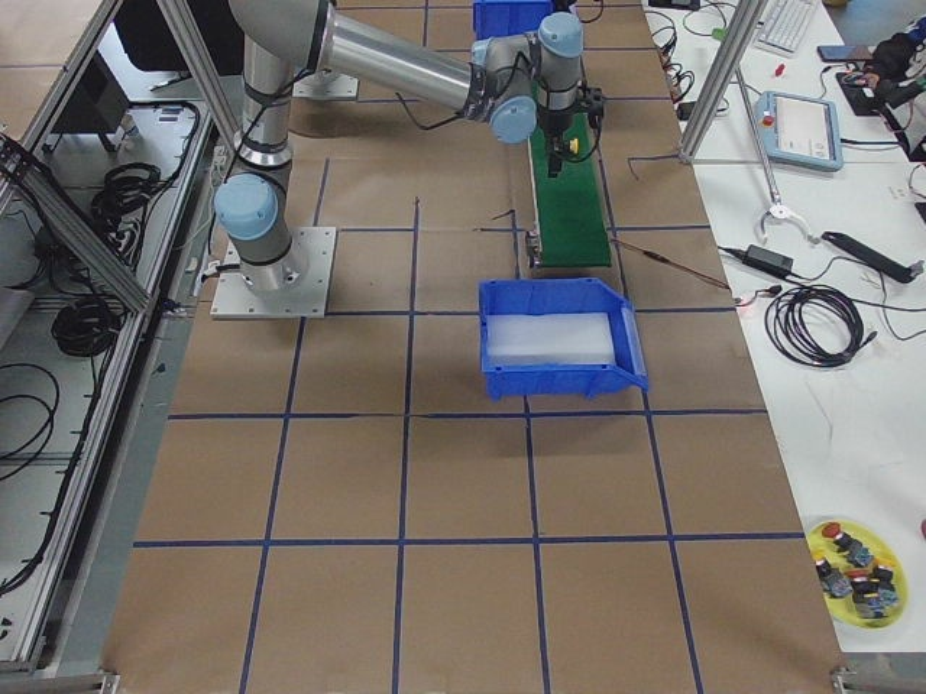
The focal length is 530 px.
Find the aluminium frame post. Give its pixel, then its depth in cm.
(741, 29), 109.9 cm
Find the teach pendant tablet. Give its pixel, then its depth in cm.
(802, 130), 153.0 cm
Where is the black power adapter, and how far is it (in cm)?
(761, 256), 132.4 cm
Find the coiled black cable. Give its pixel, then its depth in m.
(784, 320), 1.243 m
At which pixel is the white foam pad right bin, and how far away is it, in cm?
(514, 339), 111.4 cm
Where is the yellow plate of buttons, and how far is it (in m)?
(863, 581), 0.949 m
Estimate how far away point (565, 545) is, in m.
0.94
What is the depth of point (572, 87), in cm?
98.2
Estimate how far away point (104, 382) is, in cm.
182.8
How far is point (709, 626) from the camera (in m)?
0.87
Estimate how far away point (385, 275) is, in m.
1.23
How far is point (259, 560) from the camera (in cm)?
93.2
